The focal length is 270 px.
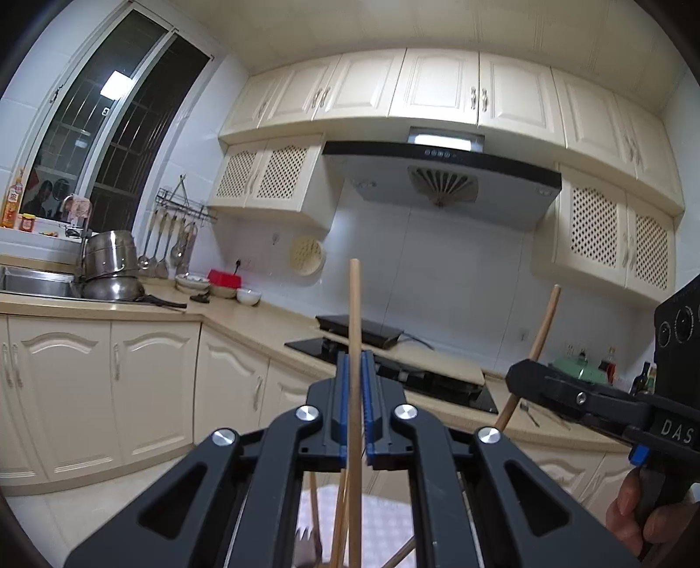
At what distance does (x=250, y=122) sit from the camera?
1.247 m

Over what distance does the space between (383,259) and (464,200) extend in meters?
0.502

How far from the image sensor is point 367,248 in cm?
139.4

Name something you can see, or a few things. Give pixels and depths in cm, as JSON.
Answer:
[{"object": "pale wooden chopstick", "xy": [355, 296], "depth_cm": 14.8}]

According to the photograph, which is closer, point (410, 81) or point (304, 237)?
point (410, 81)

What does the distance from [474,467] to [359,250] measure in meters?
1.377

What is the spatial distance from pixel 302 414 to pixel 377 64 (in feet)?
4.863

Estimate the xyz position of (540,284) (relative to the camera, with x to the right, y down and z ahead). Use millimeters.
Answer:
(901, -41, 1066)

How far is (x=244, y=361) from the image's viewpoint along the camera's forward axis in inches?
36.45

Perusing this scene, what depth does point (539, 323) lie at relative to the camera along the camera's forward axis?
3.464ft

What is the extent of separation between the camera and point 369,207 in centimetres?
140.8

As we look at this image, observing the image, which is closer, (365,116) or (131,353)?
(131,353)

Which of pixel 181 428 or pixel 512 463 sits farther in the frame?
pixel 181 428

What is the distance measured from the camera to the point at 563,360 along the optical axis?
2.663 ft

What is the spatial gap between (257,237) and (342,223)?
2.017 ft

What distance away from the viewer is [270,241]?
5.331 ft

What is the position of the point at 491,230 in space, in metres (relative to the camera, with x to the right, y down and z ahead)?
(0.679, -0.302, 1.171)

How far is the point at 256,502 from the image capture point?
0.044 meters
